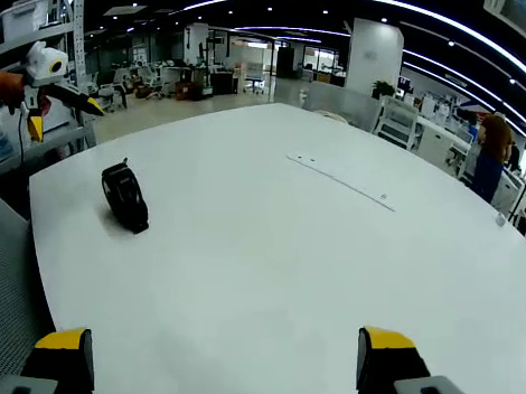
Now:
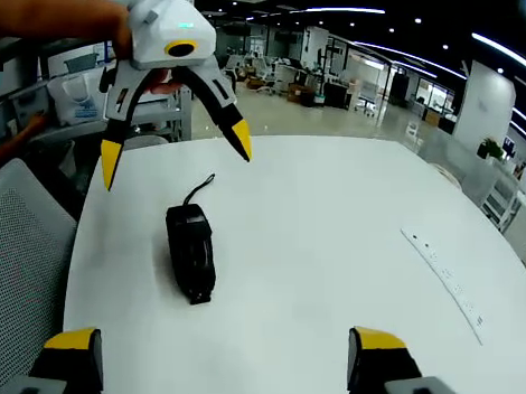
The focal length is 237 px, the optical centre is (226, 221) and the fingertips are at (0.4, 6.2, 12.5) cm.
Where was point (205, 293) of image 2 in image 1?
[144, 222]
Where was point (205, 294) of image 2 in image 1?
[144, 224]
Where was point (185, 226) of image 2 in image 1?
[115, 174]
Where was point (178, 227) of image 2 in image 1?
[111, 176]
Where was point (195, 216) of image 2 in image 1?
[121, 168]
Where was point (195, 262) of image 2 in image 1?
[129, 197]
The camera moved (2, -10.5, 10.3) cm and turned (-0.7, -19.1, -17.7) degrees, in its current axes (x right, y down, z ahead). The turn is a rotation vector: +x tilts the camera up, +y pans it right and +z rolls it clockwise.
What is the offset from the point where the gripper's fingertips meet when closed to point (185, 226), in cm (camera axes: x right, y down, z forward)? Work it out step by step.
Same point in image 1: (115, 174)
Lens distortion: too large to triangulate
Depth by eye ≈ 23.7 cm
Right of the camera = (x - centre x) * depth / focal length = (185 - 226) * 23.7 / 237 = -4.1 cm
Down from the camera = (y - centre y) * depth / focal length = (226 - 221) * 23.7 / 237 = 0.5 cm
Offset = (right, down, depth) - fingertips = (-4.1, 0.5, 23.7) - (0.4, 6.2, 12.5) = (-4.5, -5.7, 11.2) cm
Between the fingers? no
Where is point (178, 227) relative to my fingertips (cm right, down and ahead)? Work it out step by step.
Same point in image 1: (111, 176)
Lens distortion: too large to triangulate
Depth by eye ≈ 23.7 cm
Right of the camera = (x - centre x) * depth / focal length = (178 - 226) * 23.7 / 237 = -4.8 cm
Down from the camera = (y - centre y) * depth / focal length = (227 - 221) * 23.7 / 237 = 0.6 cm
Offset = (right, down, depth) - fingertips = (-4.8, 0.6, 23.7) - (0.4, 6.2, 12.5) = (-5.2, -5.6, 11.2) cm
Between the fingers? no
